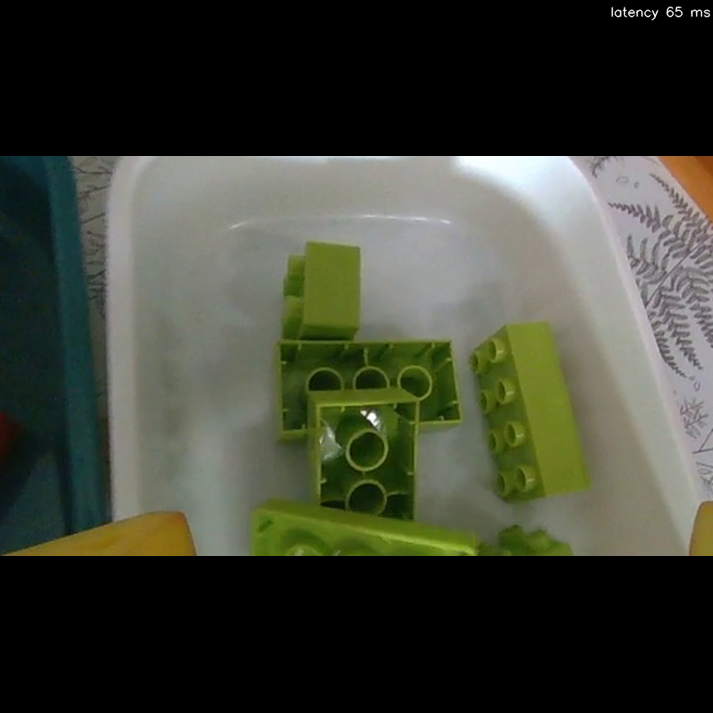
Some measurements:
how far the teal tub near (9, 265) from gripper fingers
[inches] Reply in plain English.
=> Distance from the fingertips to the teal tub near (9, 265): 7.3 inches.
